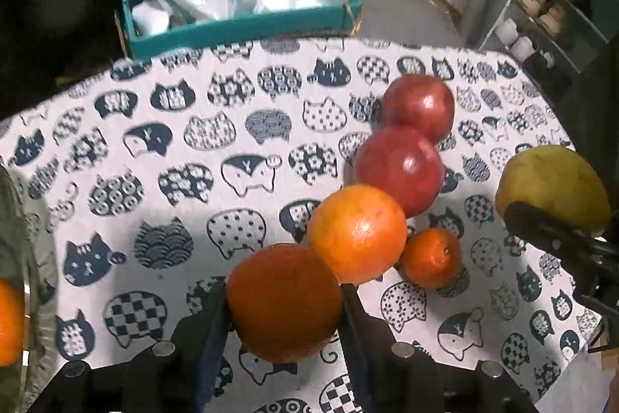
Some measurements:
(1) How wide is the large orange at 284,296, for grasping purposes?
Solution: 0.038 meters
(2) How far away from the viewer does the large orange at 284,296 sit?
Solution: 0.097 meters
(3) Please report the distance between the lens and the small orange at 432,256.
Solution: 0.191 meters
